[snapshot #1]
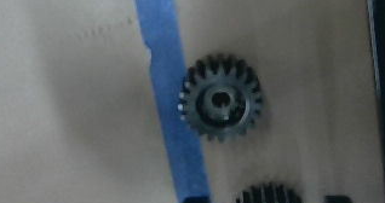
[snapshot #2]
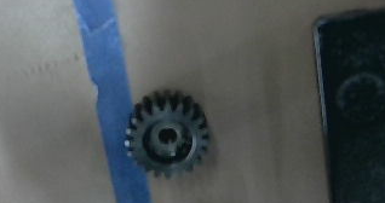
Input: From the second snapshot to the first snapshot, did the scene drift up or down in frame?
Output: up
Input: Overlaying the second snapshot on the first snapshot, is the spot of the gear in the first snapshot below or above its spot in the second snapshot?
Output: above
